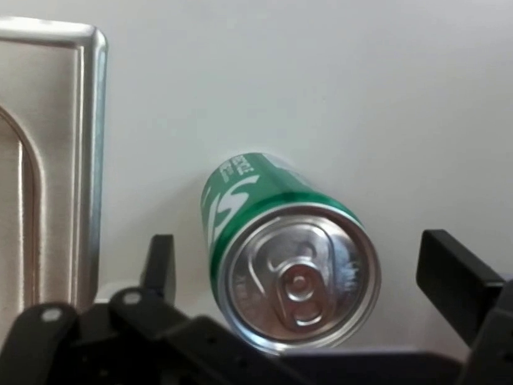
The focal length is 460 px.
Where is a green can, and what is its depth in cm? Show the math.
Pixel: (294, 260)
Opposite edges: (209, 261), (368, 237)
Span in pixels = sqrt((368 - 209)^2 + (261 - 237)^2) = 161 px
Physical span: about 5.8 cm
Distance from the camera = focal length * physical span / span in pixels = 460 * 5.8 / 161 = 16.6 cm
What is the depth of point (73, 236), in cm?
25.0
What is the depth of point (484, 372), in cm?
8.0
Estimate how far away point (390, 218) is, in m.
0.27
